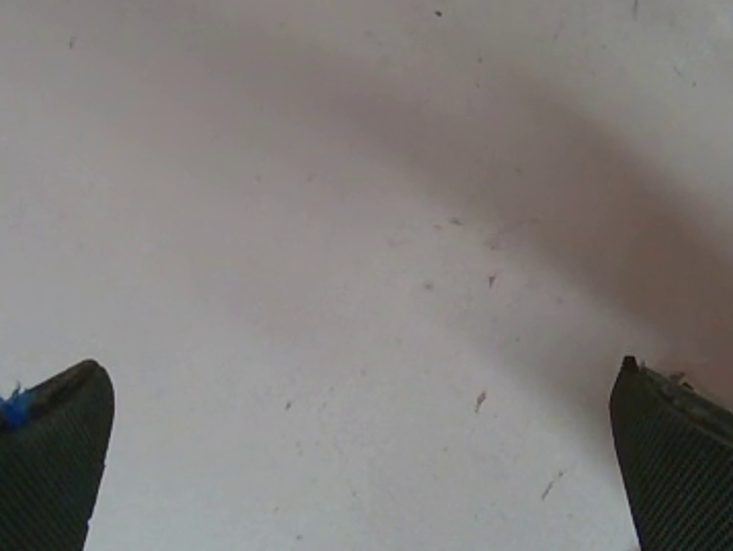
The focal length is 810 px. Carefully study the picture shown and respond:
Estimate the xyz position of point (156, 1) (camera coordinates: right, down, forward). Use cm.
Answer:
(-10.6, -13.8, 40.6)

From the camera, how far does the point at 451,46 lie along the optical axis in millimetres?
443

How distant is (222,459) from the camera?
0.367 metres

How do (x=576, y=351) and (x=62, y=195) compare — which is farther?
(x=576, y=351)

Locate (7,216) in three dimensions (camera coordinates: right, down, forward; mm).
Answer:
(-164, -27, 366)

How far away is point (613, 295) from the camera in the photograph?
43.6 cm

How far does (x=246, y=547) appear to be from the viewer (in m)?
0.362

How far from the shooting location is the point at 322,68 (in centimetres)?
42.1

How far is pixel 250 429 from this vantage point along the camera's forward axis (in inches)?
14.70

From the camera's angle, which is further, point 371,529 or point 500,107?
point 500,107

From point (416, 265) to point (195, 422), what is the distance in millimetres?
134

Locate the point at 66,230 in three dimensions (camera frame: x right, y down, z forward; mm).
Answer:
(-138, -21, 371)

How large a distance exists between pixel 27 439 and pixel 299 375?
0.272 m

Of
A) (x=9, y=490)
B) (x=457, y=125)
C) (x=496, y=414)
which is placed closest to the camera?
(x=9, y=490)

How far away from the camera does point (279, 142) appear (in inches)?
16.00

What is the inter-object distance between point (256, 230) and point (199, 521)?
0.454 ft

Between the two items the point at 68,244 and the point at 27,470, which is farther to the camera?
the point at 68,244

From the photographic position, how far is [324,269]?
0.399 m

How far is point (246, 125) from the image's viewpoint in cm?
40.4

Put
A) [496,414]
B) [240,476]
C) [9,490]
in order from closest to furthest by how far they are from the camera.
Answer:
1. [9,490]
2. [240,476]
3. [496,414]

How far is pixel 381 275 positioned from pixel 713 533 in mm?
303

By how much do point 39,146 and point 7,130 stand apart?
0.016m

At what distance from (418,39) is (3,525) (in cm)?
37.8
